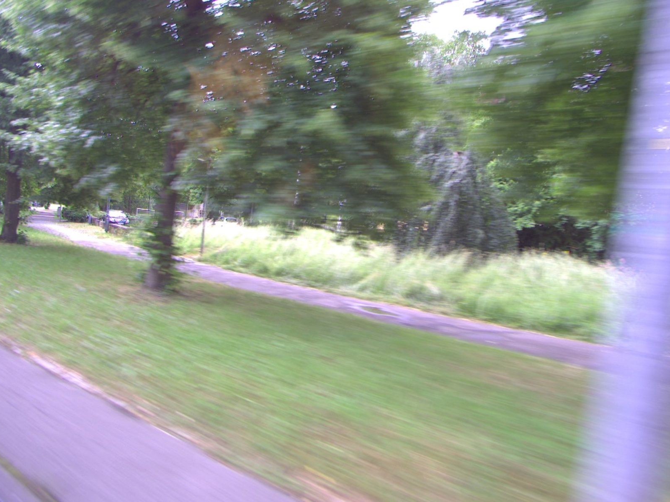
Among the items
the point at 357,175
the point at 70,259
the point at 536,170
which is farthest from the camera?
the point at 70,259

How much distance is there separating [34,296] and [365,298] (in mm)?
7799

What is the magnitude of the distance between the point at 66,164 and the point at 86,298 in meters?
3.81

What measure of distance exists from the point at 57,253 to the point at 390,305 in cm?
1009

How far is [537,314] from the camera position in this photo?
32.2 feet

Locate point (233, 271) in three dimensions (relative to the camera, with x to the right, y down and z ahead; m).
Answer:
(-3.76, 0.72, 15.20)

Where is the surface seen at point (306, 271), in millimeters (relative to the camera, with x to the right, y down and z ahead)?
(-936, 665, 13766)

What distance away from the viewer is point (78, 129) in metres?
7.71

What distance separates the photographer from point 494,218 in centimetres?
1739

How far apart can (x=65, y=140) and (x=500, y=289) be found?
35.8ft

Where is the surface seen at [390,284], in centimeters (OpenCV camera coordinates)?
(164, 97, 1226)

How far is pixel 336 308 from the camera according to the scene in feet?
32.2

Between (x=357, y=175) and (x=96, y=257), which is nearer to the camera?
(x=357, y=175)

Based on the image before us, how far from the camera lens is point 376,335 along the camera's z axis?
6.12 metres

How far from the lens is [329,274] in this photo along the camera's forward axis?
13.3m

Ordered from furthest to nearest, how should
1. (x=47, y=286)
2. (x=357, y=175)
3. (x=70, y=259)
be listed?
(x=70, y=259) → (x=47, y=286) → (x=357, y=175)

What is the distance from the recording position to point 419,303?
36.8 feet

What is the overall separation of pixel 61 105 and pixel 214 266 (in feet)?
30.3

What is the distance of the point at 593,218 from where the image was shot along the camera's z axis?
7.09m

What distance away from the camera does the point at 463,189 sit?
16048 millimetres

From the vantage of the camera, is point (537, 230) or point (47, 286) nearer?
point (47, 286)

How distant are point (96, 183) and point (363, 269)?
8241mm
